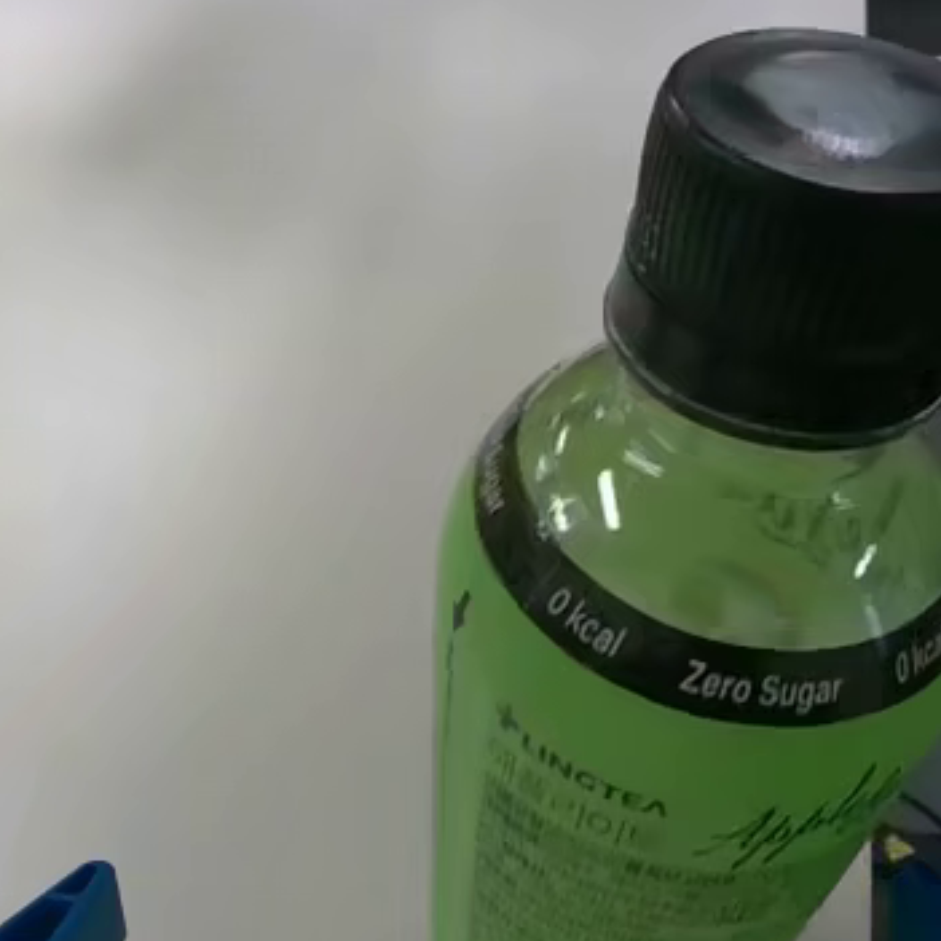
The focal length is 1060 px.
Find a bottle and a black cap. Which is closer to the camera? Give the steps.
Bottle: at (684, 628), depth: about 9.8 cm
Black cap: at (792, 237), depth: about 7.8 cm
Depths: 7.8 < 9.8
Closer: black cap
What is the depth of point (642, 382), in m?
0.095
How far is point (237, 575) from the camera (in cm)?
31.9
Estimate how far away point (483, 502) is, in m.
0.112
